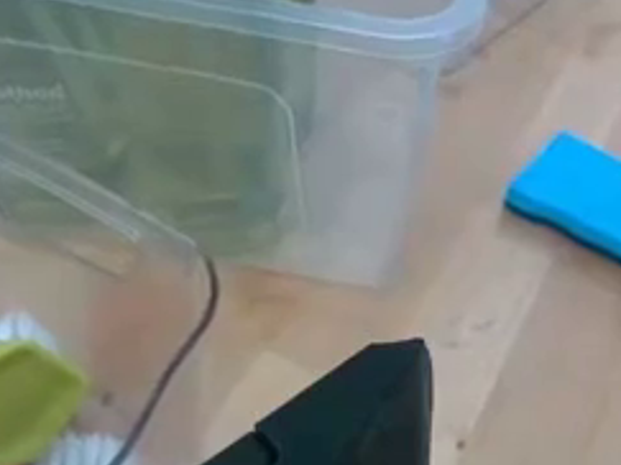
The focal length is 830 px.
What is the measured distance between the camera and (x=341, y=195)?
13.66 inches

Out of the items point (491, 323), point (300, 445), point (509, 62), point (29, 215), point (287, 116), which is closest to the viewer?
point (300, 445)

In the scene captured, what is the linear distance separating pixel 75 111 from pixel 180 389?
117 mm

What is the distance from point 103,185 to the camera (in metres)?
0.383

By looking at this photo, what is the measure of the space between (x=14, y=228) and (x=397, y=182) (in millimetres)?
187

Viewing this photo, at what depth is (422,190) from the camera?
1.425 ft

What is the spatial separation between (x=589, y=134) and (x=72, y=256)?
0.283 meters

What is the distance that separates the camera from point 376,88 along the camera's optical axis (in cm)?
29.5

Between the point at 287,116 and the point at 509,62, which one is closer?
the point at 287,116

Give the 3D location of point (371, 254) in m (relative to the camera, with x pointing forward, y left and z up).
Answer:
(0.372, -0.028, -0.010)

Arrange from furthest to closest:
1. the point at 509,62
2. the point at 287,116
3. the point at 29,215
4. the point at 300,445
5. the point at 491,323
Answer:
1. the point at 509,62
2. the point at 29,215
3. the point at 491,323
4. the point at 287,116
5. the point at 300,445

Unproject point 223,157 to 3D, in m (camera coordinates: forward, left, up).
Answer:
(0.345, 0.032, 0.030)

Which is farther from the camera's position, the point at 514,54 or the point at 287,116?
the point at 514,54

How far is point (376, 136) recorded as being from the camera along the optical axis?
12.45 inches

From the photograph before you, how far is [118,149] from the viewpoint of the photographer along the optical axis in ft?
1.182

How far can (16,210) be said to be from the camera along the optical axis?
0.412 metres

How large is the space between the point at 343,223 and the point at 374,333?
5.1cm

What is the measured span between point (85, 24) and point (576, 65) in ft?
1.092

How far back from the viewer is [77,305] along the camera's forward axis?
1.262 ft

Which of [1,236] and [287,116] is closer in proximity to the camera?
[287,116]

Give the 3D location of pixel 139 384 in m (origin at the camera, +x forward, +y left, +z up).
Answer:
(0.355, 0.065, -0.060)

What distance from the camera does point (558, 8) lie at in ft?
1.880

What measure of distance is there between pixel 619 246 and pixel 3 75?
0.903 ft
